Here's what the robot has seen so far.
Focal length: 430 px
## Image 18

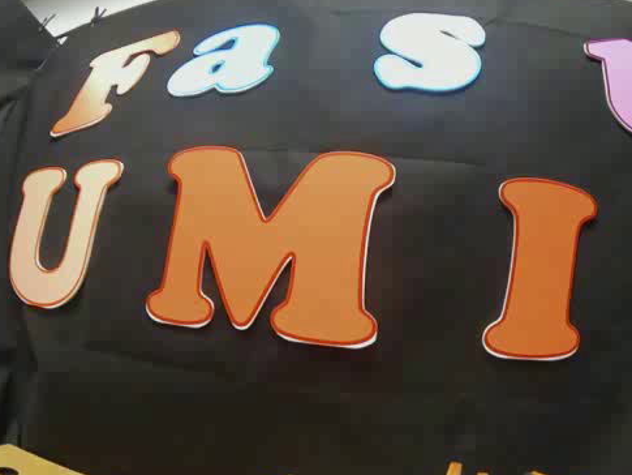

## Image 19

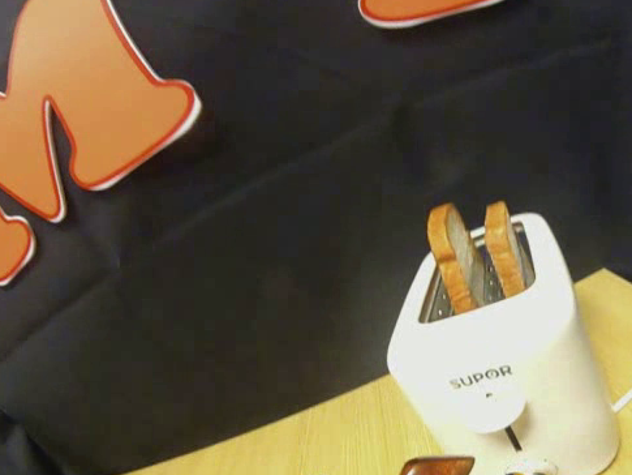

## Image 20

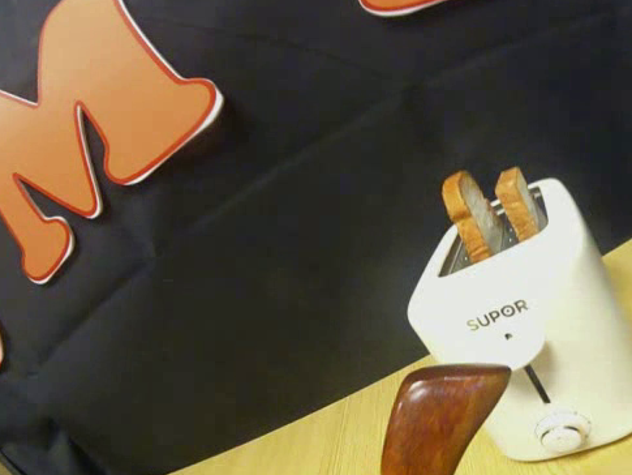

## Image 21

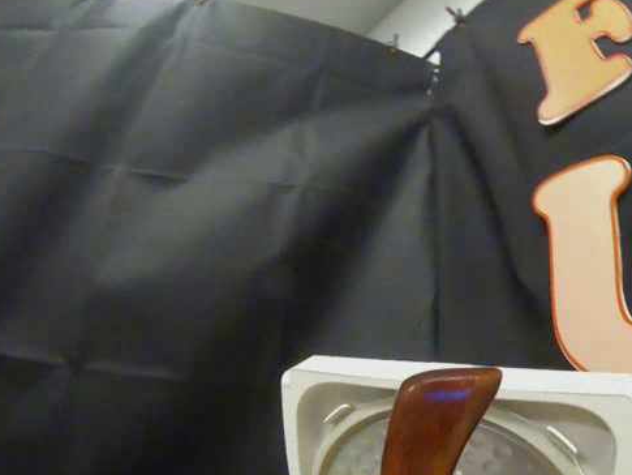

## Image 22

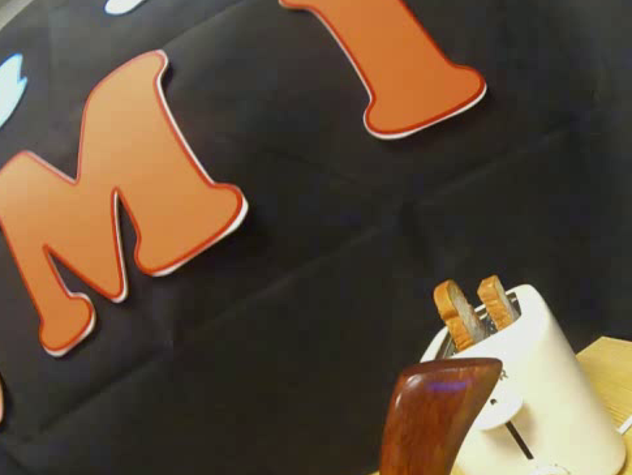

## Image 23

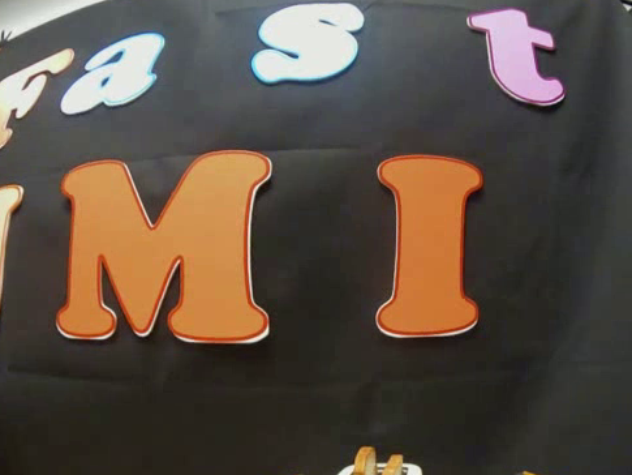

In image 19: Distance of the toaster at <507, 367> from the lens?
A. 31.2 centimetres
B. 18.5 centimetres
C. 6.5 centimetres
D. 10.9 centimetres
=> B
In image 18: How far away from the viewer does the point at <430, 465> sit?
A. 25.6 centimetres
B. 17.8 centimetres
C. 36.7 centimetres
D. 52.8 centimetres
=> D
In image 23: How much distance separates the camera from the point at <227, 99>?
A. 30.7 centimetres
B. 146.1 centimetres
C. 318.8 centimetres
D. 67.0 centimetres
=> D
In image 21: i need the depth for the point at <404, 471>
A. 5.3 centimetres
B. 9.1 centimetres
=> B
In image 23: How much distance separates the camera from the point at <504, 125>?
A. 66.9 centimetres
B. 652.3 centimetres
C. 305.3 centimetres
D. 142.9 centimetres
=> A
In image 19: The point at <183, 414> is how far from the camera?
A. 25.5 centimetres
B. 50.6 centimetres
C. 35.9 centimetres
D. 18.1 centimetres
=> B
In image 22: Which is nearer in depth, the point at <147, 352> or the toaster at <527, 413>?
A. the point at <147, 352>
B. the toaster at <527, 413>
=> B
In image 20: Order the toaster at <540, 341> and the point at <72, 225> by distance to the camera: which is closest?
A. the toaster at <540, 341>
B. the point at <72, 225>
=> A
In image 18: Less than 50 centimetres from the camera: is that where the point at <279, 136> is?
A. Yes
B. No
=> B
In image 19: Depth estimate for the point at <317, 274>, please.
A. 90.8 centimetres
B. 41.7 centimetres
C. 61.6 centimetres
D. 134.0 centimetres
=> B
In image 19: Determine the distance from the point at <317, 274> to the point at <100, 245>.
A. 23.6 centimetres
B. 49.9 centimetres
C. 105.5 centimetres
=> A
